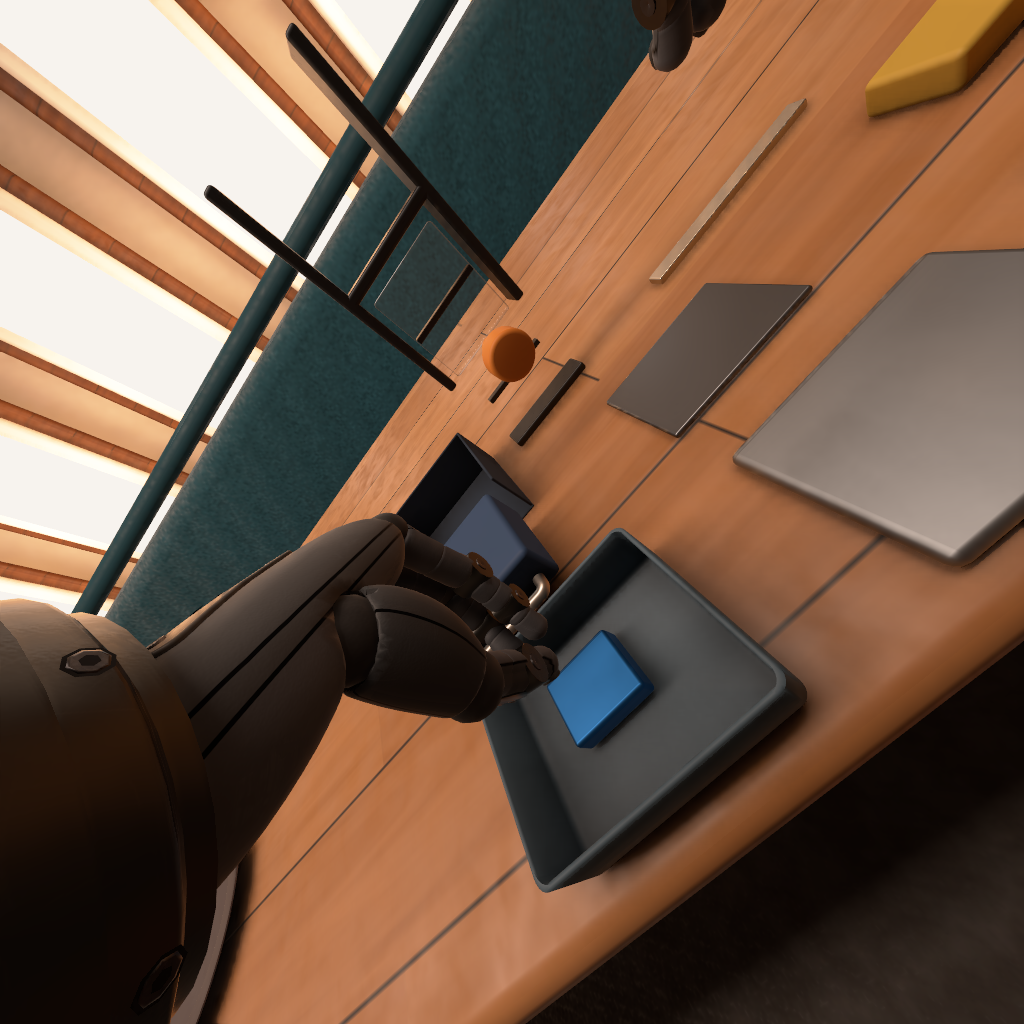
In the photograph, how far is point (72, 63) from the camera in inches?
48.88

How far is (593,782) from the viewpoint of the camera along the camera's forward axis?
22.6cm

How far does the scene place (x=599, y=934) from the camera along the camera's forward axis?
0.645 ft

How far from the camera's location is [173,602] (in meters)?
1.748

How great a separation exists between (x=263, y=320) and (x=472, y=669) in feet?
5.834

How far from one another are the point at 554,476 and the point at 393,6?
89.95 inches

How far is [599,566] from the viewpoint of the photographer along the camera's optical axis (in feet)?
0.824

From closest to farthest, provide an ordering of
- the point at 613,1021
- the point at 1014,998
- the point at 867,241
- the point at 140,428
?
the point at 867,241 < the point at 1014,998 < the point at 613,1021 < the point at 140,428

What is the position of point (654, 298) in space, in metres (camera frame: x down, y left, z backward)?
(-0.230, -0.154, -0.392)

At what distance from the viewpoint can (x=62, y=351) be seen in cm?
157.3

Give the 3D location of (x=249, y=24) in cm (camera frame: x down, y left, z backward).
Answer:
(-193.2, 104.0, -144.0)

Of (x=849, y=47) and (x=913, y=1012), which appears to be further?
(x=913, y=1012)

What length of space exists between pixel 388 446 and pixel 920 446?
820 millimetres

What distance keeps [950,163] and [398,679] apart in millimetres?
439

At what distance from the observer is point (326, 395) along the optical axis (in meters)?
1.545

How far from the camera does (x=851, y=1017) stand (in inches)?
21.86

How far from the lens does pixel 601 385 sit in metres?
0.391

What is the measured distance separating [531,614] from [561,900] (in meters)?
0.200

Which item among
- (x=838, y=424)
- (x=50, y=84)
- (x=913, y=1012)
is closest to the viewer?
(x=838, y=424)

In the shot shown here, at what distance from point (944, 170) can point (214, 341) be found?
7.725 ft

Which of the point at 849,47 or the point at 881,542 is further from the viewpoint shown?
the point at 849,47

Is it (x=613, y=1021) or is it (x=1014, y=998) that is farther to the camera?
(x=613, y=1021)

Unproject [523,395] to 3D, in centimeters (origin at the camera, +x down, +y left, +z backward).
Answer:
(-16.0, -1.6, -49.9)
